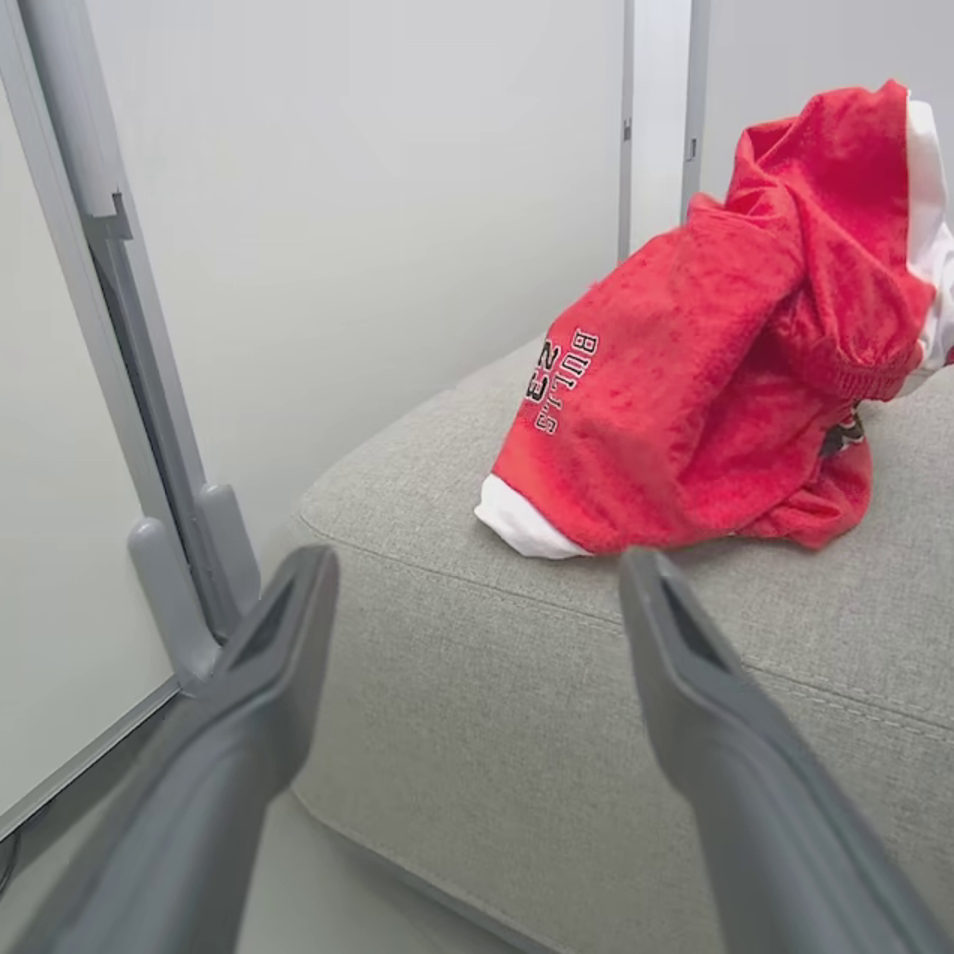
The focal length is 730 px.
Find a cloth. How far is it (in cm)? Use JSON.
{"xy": [777, 312], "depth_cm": 31.6}
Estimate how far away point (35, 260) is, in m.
0.523
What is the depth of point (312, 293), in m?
0.770
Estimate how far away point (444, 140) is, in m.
0.911
